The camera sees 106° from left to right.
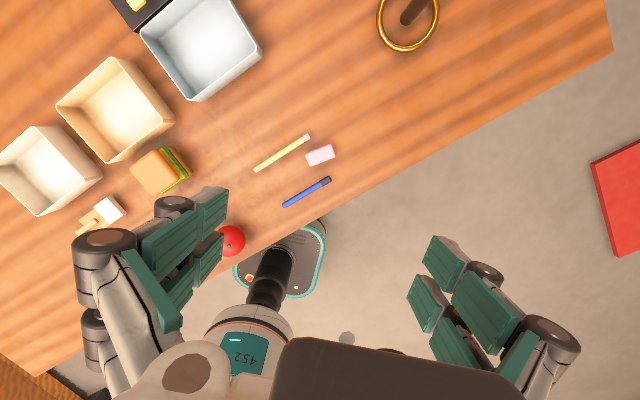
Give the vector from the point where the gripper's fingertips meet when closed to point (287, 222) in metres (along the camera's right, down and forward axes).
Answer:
(-0.079, 0.024, 0.422)

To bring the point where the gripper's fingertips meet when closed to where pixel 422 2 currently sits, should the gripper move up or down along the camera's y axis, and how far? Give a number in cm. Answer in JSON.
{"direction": "up", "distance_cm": 31.4}

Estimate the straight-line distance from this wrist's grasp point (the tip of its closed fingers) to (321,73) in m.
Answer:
0.418

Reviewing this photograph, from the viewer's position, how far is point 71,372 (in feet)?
6.184

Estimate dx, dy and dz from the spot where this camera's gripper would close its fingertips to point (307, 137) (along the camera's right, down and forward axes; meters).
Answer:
(-0.028, -0.156, 0.344)

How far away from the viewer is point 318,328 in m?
1.687

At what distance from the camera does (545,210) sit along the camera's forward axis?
1.368 m

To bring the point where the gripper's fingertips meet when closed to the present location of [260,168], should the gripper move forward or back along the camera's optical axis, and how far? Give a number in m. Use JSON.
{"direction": "forward", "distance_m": 0.370}

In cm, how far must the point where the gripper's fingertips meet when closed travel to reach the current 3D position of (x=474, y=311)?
7.9

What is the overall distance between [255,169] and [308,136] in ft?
0.440

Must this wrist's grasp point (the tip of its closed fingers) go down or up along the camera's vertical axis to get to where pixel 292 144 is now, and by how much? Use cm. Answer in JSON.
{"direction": "up", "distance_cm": 14.4}

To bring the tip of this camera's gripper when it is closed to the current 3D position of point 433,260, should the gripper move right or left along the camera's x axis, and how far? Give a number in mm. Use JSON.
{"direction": "right", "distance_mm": 61}

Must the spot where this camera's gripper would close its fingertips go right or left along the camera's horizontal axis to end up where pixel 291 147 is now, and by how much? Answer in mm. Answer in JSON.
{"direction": "left", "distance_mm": 62}

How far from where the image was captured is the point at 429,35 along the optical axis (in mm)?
430

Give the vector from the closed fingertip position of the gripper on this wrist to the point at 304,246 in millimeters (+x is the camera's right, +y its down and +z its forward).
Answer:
(-83, 212, 1102)

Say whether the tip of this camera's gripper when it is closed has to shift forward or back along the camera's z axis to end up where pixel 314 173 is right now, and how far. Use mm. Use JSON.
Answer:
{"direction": "forward", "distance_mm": 382}

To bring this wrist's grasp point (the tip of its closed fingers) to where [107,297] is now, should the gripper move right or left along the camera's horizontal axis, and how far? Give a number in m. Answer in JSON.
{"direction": "left", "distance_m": 0.056}

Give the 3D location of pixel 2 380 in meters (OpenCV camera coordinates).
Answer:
(-2.142, 1.218, 1.627)
